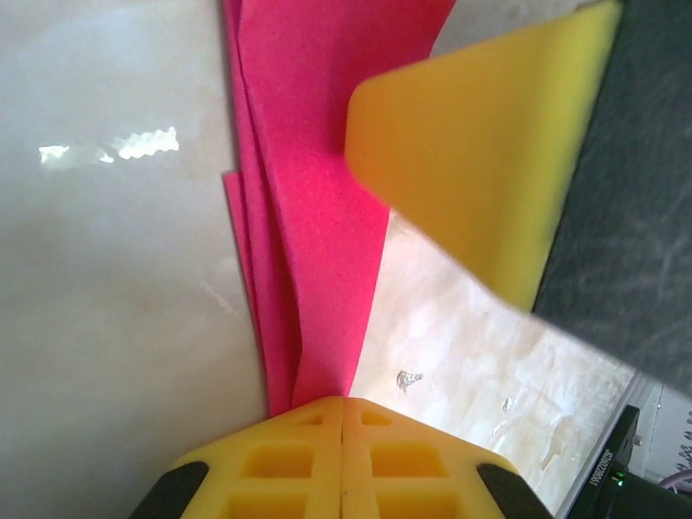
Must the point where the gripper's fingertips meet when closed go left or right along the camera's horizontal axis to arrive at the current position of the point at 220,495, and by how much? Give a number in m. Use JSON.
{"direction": "left", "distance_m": 0.016}

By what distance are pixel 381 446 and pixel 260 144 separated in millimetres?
53

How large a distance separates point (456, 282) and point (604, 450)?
32.3 centimetres

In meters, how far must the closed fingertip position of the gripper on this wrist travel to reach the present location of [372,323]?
0.022

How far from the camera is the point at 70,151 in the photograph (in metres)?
0.051

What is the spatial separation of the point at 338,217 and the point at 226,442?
0.044 m

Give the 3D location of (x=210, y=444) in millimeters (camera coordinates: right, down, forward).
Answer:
(-21, 30, 69)

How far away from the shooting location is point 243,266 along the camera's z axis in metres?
0.071

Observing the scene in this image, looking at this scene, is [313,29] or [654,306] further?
[313,29]

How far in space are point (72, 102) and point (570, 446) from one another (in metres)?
0.315

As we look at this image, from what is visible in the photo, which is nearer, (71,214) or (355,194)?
(71,214)

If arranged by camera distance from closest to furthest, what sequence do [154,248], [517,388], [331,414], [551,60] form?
[551,60], [154,248], [331,414], [517,388]

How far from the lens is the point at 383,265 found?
3.85 inches

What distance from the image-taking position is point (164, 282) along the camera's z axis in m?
0.062

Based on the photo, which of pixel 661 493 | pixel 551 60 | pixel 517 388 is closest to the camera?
pixel 551 60

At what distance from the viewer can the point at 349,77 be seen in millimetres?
77

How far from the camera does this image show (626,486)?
0.320 m

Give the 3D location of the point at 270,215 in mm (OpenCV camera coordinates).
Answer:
(-11, -8, 72)

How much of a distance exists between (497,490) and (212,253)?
0.175 feet

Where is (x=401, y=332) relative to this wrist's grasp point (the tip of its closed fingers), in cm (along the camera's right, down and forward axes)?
(1.5, -1.7, 1.5)

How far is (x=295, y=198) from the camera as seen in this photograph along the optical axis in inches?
2.92

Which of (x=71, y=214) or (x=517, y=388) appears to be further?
(x=517, y=388)

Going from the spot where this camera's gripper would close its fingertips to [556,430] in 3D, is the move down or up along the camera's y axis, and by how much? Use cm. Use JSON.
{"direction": "down", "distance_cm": 6.0}

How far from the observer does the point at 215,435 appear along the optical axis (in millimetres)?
74

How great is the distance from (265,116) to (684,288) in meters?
0.057

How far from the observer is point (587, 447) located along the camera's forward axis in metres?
0.312

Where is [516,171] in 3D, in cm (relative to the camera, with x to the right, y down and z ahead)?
(1.7, -0.9, 4.1)
